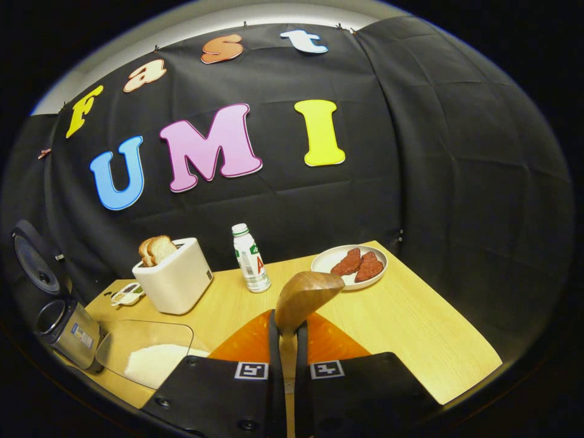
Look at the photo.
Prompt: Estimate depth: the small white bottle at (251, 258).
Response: 43.1 cm

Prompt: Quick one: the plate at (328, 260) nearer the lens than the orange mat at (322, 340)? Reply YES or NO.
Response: NO

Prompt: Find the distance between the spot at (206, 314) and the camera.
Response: 38.2 cm

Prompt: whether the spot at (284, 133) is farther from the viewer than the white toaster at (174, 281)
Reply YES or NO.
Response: YES

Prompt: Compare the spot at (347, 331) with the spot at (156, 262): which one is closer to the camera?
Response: the spot at (347, 331)

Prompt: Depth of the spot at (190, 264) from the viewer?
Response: 45.6 cm

